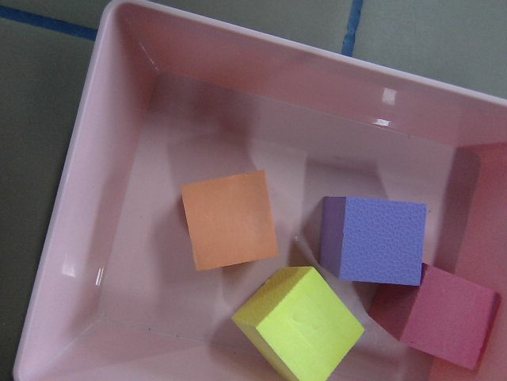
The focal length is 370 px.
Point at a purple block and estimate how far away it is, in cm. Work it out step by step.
Pixel: (372, 238)
Opposite edges: (321, 235), (422, 245)
Apparent span = sqrt((422 - 321)^2 + (245 - 235)^2) = 101 px
True span ≈ 8.0 cm
Depth = focal length * true span / apparent span = 370 * 8.0 / 101 = 29.3 cm
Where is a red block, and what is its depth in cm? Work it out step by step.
Pixel: (442, 317)
Opposite edges: (419, 349), (448, 273)
Apparent span = sqrt((448 - 419)^2 + (349 - 273)^2) = 81 px
True span ≈ 6.1 cm
Depth = focal length * true span / apparent span = 370 * 6.1 / 81 = 27.9 cm
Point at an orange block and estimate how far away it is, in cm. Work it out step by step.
Pixel: (227, 209)
Opposite edges: (222, 178), (238, 262)
Apparent span = sqrt((238 - 222)^2 + (262 - 178)^2) = 86 px
True span ≈ 6.1 cm
Depth = focal length * true span / apparent span = 370 * 6.1 / 86 = 26.2 cm
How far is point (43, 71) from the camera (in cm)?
31.4
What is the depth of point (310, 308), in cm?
25.1
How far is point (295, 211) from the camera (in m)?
0.326
